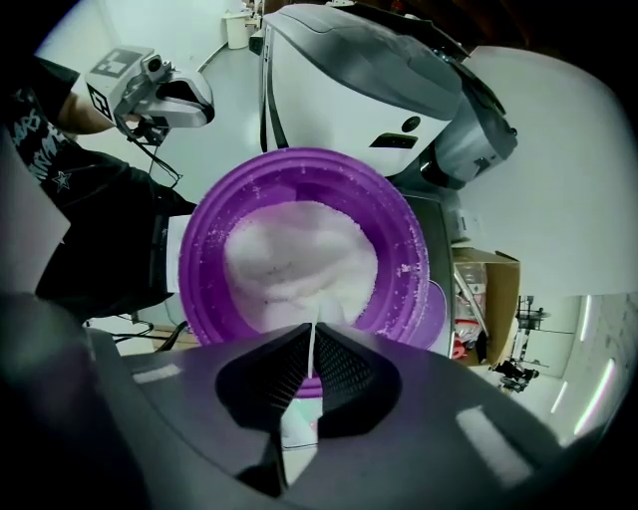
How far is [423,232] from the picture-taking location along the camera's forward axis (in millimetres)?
307

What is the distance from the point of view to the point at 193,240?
0.075 meters

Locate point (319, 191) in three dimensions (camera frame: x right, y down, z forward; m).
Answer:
(0.002, -0.056, 0.137)

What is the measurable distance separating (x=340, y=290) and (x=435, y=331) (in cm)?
32.1

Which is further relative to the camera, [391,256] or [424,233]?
[424,233]

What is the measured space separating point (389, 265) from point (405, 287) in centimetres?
2.8

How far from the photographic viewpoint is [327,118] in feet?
0.839

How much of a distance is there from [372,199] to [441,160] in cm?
85.0

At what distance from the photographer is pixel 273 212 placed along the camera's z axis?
0.450ft

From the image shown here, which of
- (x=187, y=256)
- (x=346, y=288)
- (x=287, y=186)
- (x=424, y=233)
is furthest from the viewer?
(x=424, y=233)

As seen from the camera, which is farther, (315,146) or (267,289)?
(315,146)

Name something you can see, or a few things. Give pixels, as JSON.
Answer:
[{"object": "thin white scoop handle", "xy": [311, 351]}]

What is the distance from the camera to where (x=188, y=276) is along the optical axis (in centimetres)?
7.3

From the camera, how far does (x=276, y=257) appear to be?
13.2 cm

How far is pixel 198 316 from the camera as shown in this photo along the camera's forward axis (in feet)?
0.239

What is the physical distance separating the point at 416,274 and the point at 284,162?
0.128 m

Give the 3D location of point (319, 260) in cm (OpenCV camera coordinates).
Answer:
(0.2, 1.0, 14.9)

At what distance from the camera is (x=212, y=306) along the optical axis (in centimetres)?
8.9
